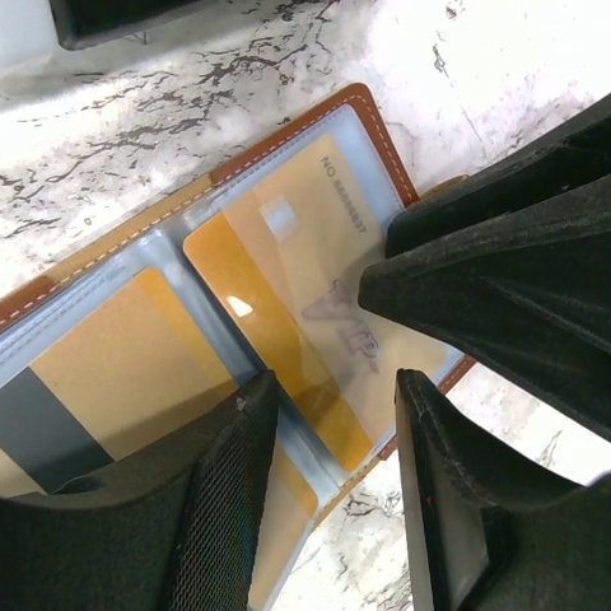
Align with the gold card located at 280,253: left or right?
The gold card located at 280,253? left.
